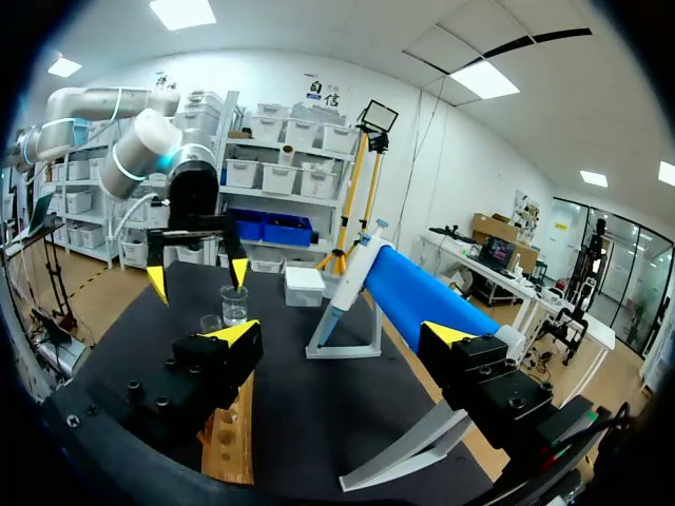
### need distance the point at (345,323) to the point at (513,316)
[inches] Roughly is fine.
119 in

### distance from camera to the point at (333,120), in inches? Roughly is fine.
84 in

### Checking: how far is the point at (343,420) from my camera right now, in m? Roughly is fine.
0.28 m

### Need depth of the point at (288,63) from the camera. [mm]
1804 mm

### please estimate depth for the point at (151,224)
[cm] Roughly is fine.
153 cm

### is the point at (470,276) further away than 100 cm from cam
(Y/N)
Y

